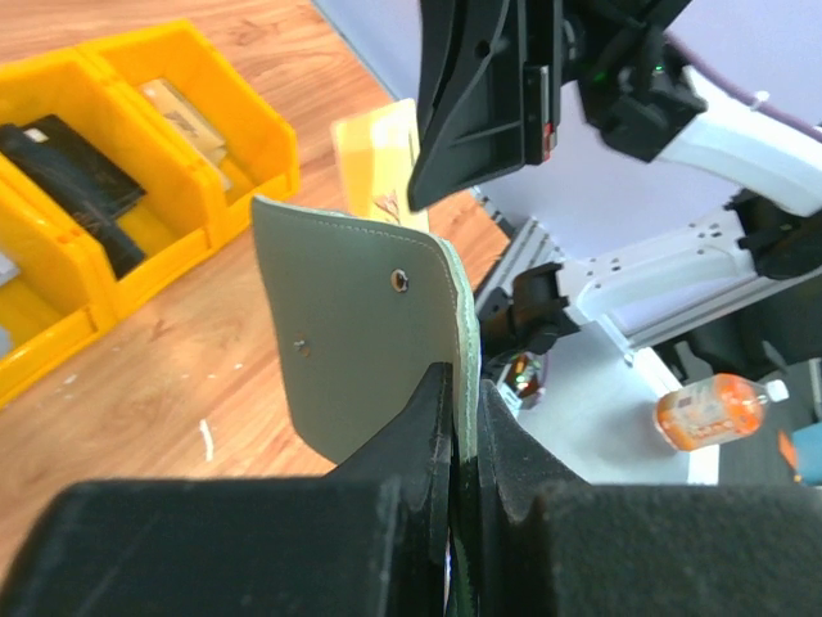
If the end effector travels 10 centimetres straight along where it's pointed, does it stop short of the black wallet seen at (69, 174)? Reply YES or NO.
YES
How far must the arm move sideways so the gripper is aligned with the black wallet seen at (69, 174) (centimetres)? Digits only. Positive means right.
-32
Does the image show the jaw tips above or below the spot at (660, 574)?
above
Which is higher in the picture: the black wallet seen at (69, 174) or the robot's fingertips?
the black wallet seen at (69, 174)
